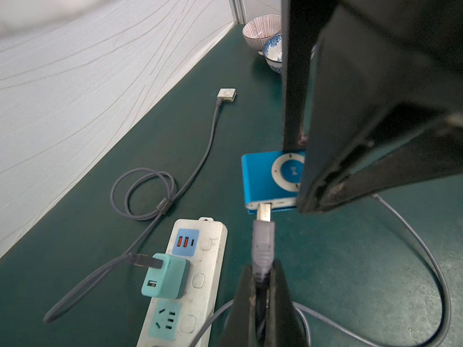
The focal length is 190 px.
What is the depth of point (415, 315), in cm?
21.1
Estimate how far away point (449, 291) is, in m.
0.215
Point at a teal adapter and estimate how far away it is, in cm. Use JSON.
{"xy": [166, 280], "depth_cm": 21.1}
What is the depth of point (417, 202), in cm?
26.8
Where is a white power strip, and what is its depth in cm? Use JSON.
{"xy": [176, 318], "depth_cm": 22.8}
